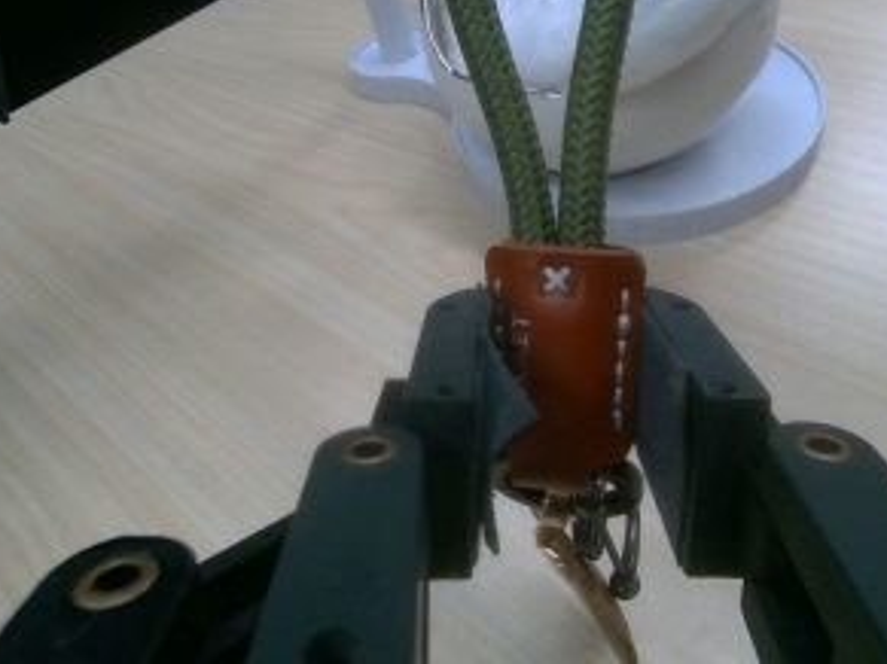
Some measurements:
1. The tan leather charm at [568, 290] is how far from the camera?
8.0 centimeters.
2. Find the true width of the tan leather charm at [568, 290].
1.6 centimeters, roughly.
